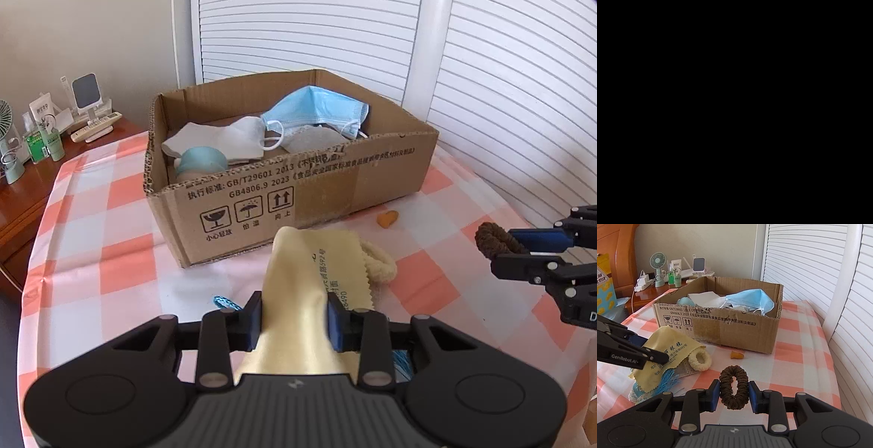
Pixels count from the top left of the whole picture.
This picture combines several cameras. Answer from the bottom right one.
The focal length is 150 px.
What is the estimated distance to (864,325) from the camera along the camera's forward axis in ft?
0.81

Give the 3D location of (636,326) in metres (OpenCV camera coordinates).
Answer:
(-0.265, -0.031, 0.350)

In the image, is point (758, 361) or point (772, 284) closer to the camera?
point (758, 361)

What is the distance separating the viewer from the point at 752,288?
0.46 metres

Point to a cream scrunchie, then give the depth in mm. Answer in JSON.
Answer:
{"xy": [700, 359], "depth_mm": 249}

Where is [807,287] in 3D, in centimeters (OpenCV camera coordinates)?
(27.7, -19.2, 52.1)

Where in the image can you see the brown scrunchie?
(733, 387)

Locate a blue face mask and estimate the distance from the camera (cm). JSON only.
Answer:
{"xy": [750, 299], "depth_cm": 37.7}

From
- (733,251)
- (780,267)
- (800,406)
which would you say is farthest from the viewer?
(733,251)

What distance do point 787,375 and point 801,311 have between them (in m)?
0.28

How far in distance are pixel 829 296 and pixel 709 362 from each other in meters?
0.41

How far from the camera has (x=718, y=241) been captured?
0.88m

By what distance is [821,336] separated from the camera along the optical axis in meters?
0.34

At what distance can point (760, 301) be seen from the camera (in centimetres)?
38.8

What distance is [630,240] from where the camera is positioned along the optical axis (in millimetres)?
610

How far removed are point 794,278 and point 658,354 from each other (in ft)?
2.07

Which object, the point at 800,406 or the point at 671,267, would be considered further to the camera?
the point at 671,267

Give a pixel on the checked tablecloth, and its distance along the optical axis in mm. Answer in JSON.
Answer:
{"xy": [801, 355], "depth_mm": 277}

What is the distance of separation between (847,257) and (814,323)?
0.699 feet

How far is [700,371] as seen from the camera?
24.0cm

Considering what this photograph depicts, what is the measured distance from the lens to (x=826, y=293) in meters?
0.41
